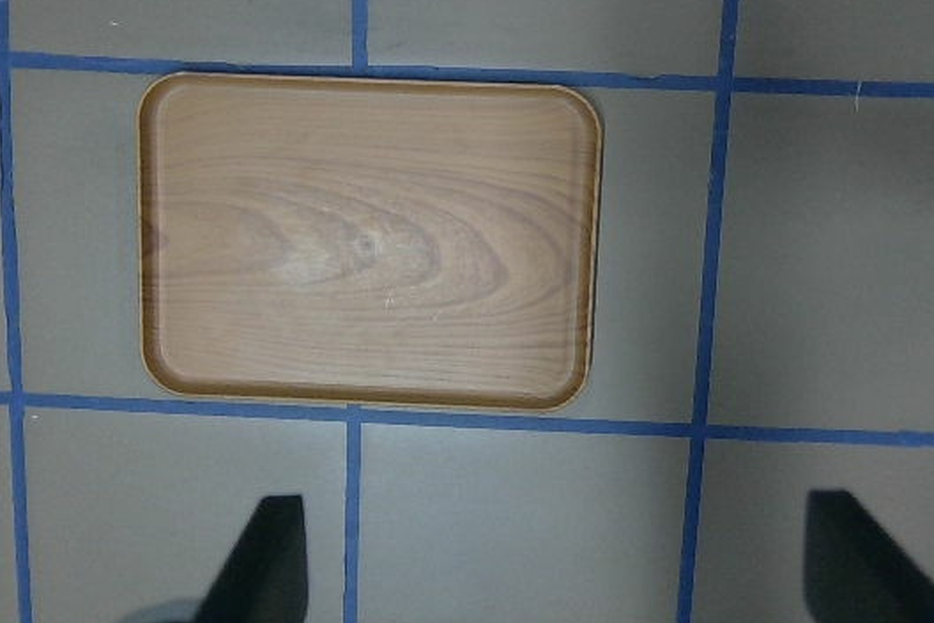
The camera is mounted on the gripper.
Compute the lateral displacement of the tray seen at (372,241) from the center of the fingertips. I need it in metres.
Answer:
0.090 left
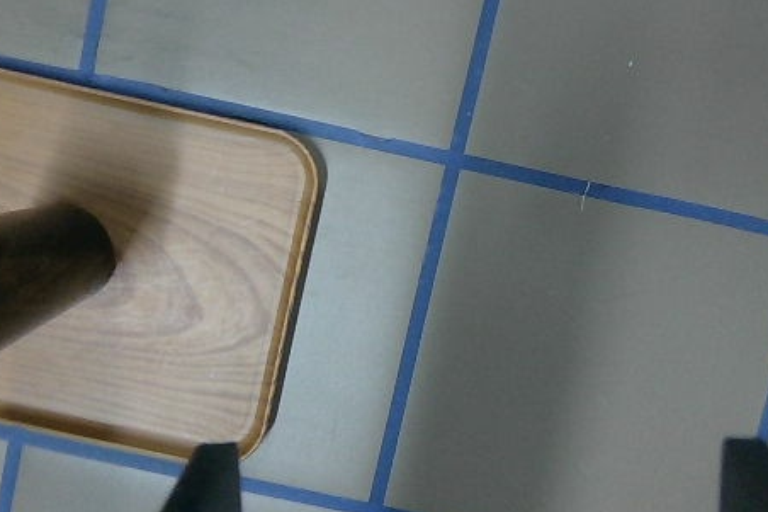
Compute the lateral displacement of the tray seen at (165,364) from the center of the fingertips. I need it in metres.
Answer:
0.175 left
